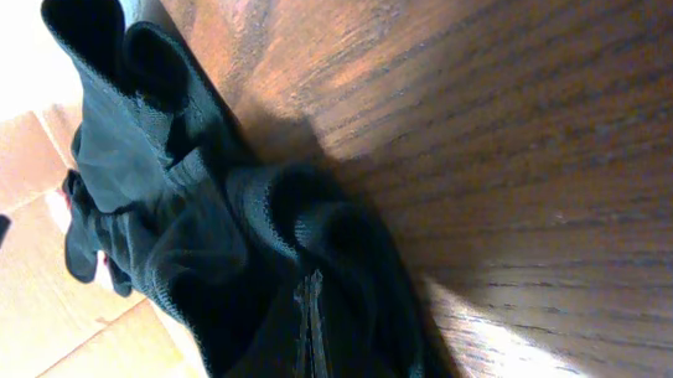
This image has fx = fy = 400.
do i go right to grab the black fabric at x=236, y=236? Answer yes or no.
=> No.
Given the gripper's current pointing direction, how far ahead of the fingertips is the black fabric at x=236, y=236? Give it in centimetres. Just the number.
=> 2.0
